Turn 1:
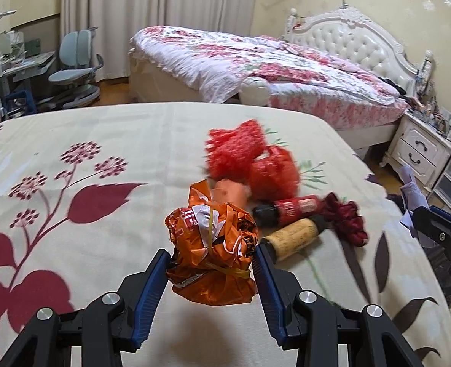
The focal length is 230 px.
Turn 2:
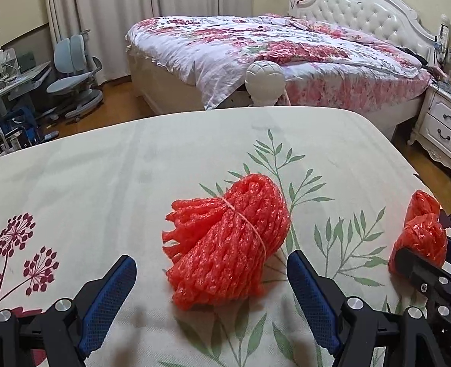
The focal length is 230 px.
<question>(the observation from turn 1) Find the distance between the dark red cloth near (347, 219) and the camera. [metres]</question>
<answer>0.21</answer>
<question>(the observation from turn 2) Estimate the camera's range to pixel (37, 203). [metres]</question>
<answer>0.18</answer>
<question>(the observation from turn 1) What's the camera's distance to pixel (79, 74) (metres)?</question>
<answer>1.67</answer>
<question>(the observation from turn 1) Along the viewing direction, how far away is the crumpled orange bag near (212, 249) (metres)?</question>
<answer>0.10</answer>
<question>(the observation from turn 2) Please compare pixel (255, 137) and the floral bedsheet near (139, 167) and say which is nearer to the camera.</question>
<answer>floral bedsheet near (139, 167)</answer>
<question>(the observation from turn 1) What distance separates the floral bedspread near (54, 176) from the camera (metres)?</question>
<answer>0.22</answer>
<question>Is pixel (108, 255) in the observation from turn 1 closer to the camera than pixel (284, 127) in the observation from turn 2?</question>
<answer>Yes.</answer>
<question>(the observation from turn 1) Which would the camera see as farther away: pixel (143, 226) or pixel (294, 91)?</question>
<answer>pixel (294, 91)</answer>
